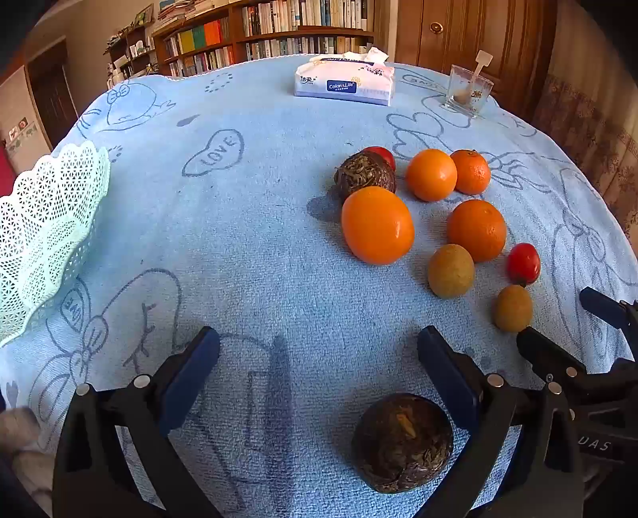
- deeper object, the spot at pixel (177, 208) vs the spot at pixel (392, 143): The spot at pixel (392, 143)
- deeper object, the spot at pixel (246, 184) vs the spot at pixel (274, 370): The spot at pixel (246, 184)
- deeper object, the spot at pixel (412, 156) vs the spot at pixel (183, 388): The spot at pixel (412, 156)
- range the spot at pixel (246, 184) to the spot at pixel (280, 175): 26 millimeters
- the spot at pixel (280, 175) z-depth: 176 millimeters
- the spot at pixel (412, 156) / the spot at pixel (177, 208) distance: 199 millimeters
